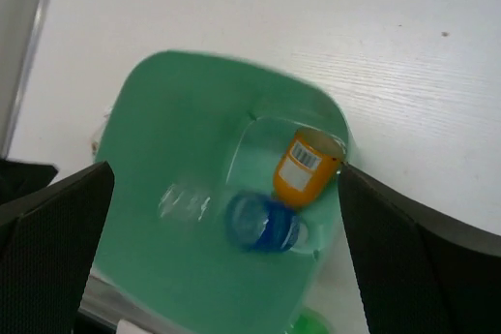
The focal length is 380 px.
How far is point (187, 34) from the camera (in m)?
0.618
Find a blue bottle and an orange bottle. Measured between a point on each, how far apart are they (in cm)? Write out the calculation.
Blue bottle: at (262, 225), depth ≈ 42.7 cm
Orange bottle: at (313, 156), depth ≈ 45.6 cm
Gap across the image ≈ 9.8 cm
Depth gap = 45.6 − 42.7 = 2.9 cm
Distance = √(gap across the image² + depth gap²) = √(9.8² + 2.9²) = 10.2 cm
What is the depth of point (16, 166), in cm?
41.6
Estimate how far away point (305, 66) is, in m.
0.538
